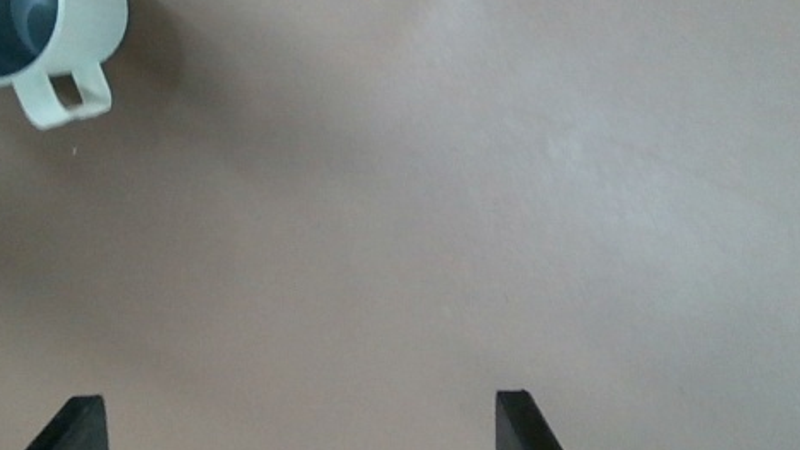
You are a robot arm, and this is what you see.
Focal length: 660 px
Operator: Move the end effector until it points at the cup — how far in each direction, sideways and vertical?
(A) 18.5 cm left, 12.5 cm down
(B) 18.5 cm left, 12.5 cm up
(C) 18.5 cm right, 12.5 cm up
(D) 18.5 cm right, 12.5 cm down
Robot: B
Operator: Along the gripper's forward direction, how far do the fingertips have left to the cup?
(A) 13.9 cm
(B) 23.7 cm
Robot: B
